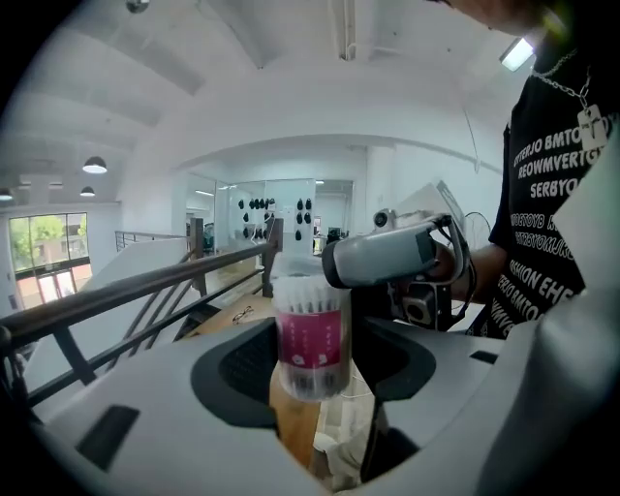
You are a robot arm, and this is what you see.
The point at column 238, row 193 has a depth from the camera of 12.1 ft.
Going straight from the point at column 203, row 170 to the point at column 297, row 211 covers 8.3 ft.
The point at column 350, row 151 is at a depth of 10.0 ft.
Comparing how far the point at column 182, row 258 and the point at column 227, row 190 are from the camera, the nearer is the point at column 182, row 258.
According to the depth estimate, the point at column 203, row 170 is 9.2 ft from the camera.
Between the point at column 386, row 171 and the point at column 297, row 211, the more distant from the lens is the point at column 297, row 211.
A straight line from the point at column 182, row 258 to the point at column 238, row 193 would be 8.5 ft long.
